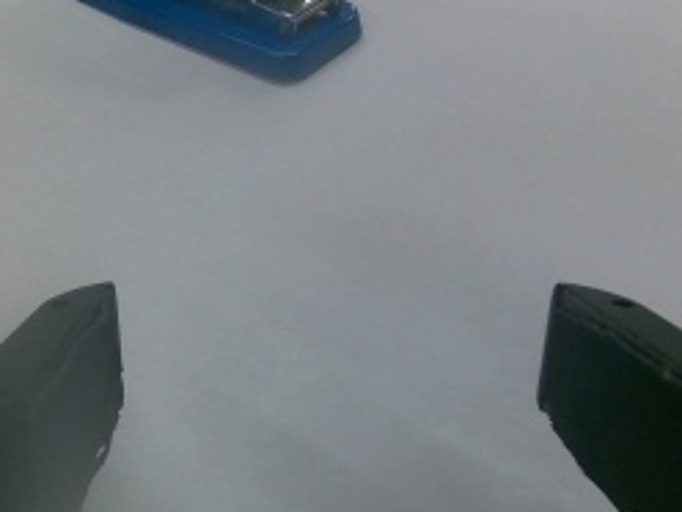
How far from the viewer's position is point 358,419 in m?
0.132

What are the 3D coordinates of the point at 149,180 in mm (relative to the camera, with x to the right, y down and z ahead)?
(-59, -23, 181)

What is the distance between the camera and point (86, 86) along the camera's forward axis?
21.2 cm

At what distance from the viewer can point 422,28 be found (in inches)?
9.52

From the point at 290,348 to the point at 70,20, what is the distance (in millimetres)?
186

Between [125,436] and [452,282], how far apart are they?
0.292ft

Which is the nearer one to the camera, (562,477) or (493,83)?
(562,477)

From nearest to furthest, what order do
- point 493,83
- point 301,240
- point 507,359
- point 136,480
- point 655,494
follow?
point 655,494
point 136,480
point 507,359
point 301,240
point 493,83

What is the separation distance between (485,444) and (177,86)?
0.159 meters

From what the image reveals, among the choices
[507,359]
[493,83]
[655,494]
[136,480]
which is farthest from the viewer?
[493,83]

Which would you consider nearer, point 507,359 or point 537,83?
point 507,359

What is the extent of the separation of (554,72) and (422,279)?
0.361 ft

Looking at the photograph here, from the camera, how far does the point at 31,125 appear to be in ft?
0.646

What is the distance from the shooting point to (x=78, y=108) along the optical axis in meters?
0.203

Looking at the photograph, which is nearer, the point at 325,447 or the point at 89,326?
the point at 89,326

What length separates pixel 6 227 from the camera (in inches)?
6.53

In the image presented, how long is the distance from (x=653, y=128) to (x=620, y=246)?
5.7 cm

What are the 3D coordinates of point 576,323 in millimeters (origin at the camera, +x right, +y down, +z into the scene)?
(33, 10, 88)

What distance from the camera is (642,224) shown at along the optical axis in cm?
17.6

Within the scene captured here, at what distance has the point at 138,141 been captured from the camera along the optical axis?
0.192 m

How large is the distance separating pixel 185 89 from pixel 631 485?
0.609 feet

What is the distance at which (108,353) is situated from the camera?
8.6cm

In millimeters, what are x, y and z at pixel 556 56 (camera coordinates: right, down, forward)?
(78, -73, 231)
